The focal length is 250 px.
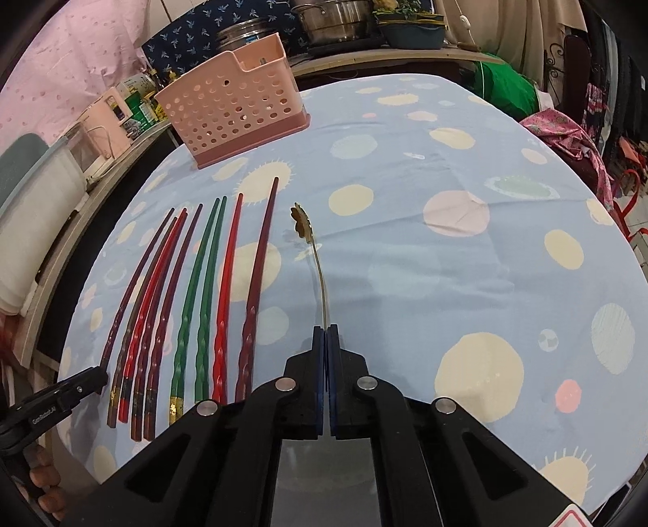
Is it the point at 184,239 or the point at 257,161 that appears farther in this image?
the point at 257,161

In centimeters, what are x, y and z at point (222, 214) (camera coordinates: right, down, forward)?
(-10.1, -5.7, 22.8)

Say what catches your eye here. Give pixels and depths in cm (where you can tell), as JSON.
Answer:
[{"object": "gold flower spoon", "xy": [314, 256], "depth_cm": 16.6}, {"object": "chair", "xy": [579, 161]}]

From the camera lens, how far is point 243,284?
0.170 meters

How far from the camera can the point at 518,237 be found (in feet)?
0.421

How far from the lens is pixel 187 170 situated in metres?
0.352

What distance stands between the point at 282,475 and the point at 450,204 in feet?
0.643

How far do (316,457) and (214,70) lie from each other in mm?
377

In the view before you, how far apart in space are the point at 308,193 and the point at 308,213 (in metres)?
0.025

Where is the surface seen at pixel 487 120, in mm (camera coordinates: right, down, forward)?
(199, -186, 218)

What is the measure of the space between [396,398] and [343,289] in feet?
0.274

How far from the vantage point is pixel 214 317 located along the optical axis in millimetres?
161

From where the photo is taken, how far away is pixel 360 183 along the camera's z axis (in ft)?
0.640

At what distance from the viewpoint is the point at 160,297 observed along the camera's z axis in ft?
0.623

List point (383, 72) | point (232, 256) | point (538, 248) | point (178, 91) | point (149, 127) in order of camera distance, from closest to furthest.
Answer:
point (538, 248) → point (232, 256) → point (178, 91) → point (383, 72) → point (149, 127)

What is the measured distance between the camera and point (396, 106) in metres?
0.278

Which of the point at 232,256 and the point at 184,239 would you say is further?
the point at 184,239

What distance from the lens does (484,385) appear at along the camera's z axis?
9.3 cm
